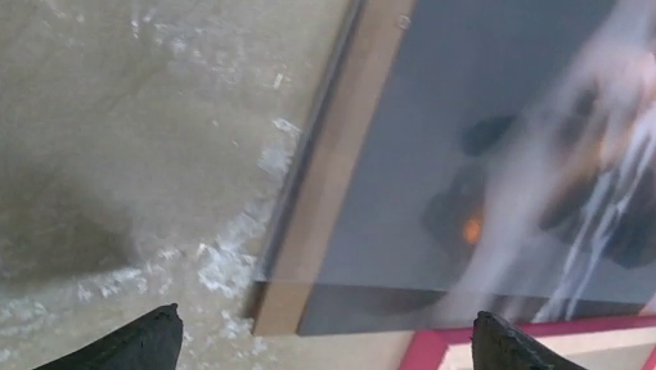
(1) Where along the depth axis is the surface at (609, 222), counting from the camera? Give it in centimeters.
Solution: 28.9 cm
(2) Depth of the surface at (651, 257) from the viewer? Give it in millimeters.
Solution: 340 mm
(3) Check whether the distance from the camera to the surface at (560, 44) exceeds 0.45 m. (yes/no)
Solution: No
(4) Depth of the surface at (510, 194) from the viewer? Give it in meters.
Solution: 0.231 m
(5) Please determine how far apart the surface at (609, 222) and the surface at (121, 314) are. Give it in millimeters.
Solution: 248 mm
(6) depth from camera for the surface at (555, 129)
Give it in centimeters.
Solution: 23.0 cm
